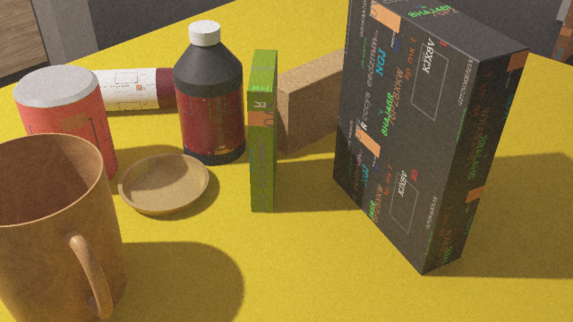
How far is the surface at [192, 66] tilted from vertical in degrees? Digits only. 38
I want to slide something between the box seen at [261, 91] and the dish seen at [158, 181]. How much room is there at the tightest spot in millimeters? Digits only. 45
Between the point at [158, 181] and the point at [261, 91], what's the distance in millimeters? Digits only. 176
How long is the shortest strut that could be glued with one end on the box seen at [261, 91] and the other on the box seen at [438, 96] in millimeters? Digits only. 59
